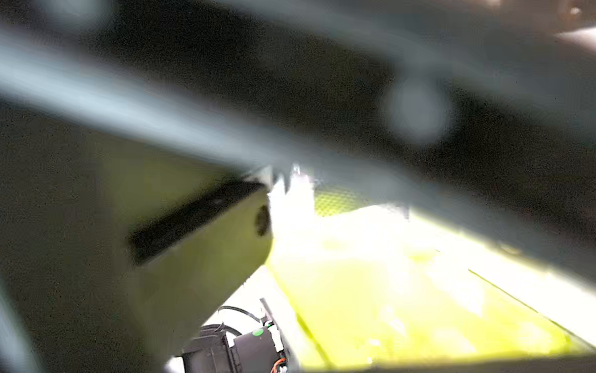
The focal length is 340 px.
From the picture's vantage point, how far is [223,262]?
78 mm

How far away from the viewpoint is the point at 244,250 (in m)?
0.086

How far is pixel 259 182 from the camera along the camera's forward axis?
0.303 feet

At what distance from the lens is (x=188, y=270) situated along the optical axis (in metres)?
0.067

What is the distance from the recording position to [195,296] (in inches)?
2.74

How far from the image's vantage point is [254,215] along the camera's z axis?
8.8 centimetres

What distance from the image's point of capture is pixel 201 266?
71mm
